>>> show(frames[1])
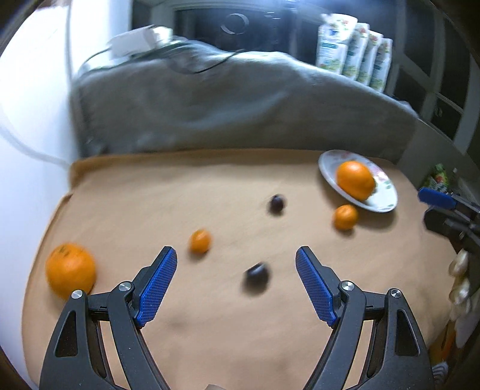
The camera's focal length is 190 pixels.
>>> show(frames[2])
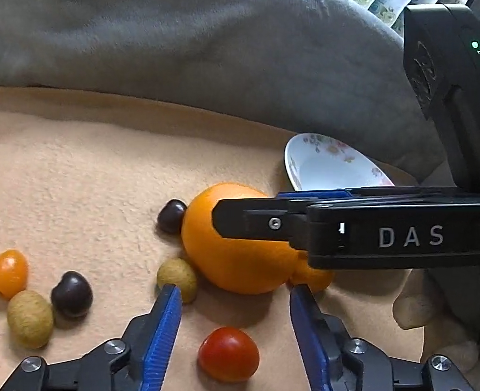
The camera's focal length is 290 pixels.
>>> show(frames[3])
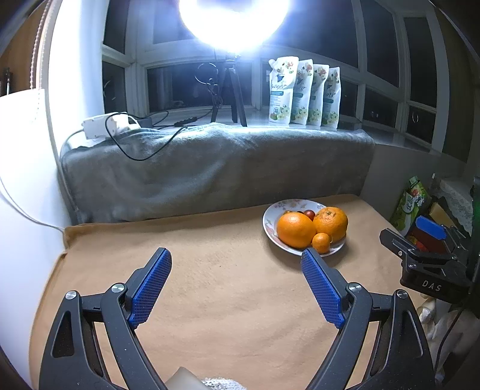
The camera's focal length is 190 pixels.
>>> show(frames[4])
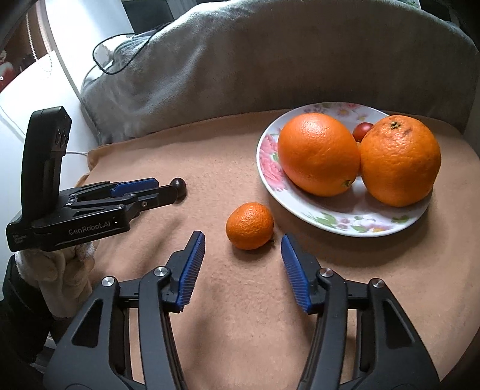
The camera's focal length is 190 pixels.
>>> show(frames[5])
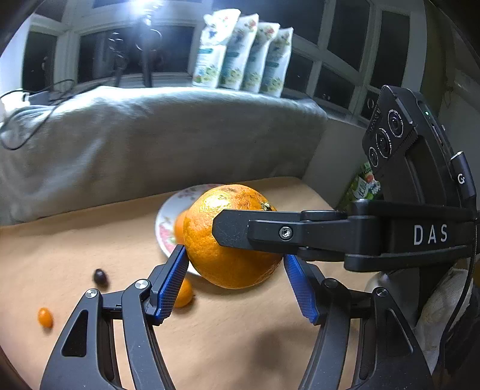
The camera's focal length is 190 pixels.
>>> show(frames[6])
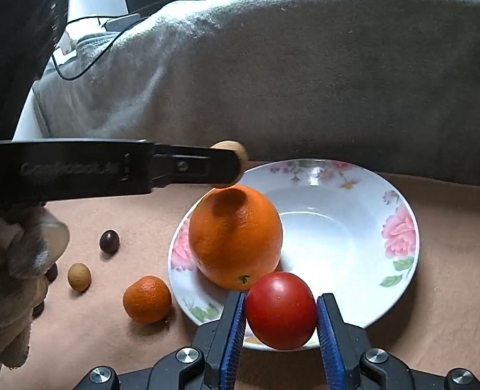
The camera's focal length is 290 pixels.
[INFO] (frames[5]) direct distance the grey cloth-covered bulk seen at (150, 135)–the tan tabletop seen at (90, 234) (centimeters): 18.4
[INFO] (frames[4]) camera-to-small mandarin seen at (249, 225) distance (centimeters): 12.7
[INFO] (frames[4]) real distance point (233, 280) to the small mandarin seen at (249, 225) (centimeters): 4.6
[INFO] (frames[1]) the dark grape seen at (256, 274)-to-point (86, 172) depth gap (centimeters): 9.8
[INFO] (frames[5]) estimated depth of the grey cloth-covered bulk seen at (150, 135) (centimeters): 23.1
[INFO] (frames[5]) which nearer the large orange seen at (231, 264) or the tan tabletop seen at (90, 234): large orange
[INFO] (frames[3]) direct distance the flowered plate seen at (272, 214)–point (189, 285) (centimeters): 22.5
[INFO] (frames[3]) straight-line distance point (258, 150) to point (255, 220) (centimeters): 15.1
